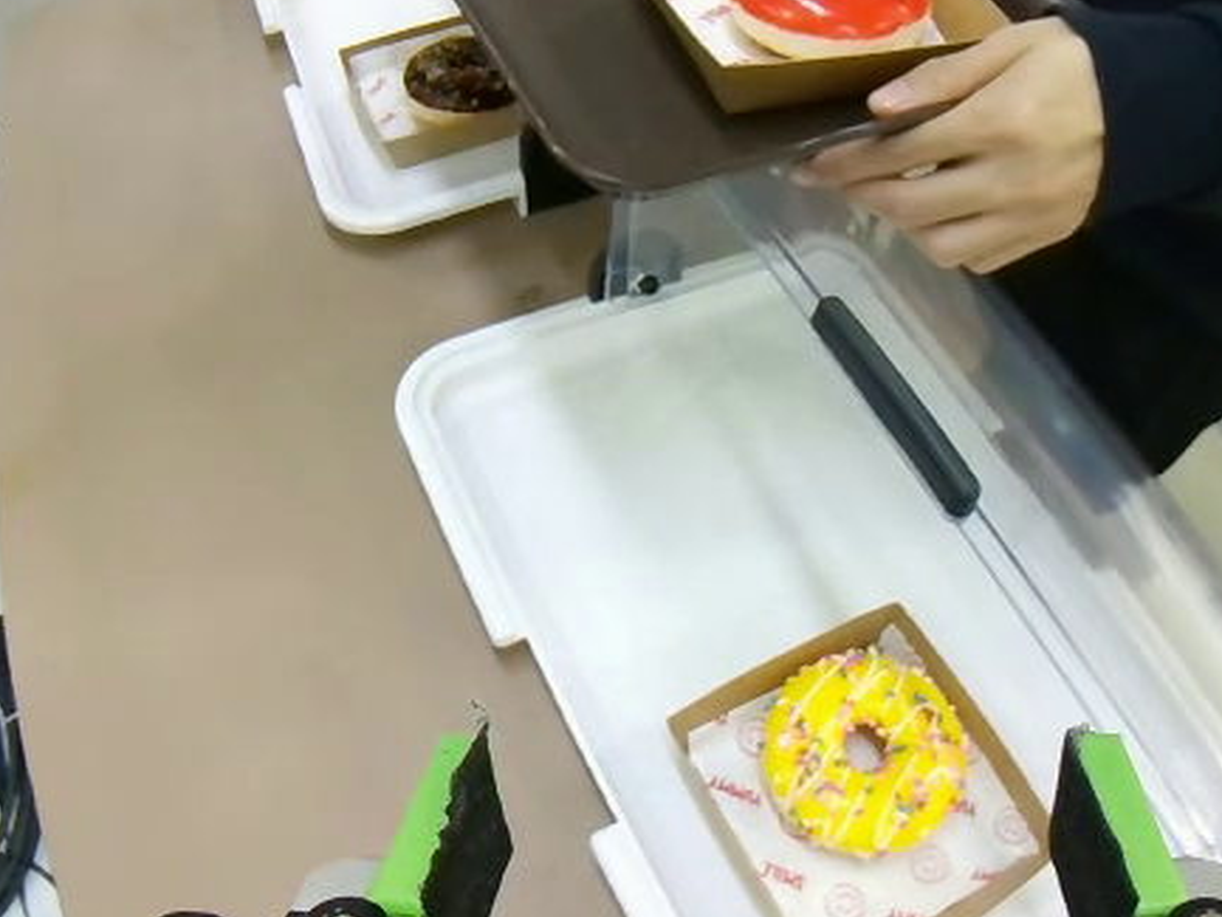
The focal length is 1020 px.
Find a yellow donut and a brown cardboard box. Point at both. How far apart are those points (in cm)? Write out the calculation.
Yellow donut: at (842, 805), depth ≈ 42.6 cm
Brown cardboard box: at (955, 1), depth ≈ 44.1 cm
Difference across the image ≈ 37.1 cm
Depth difference = 44.1 - 42.6 = 1.5 cm
Total distance = √(difference across the image² + depth difference²) = √(37.1² + 1.5²) = 37.1 cm
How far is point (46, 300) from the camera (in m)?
0.558
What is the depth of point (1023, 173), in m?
0.363
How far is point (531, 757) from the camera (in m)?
0.453
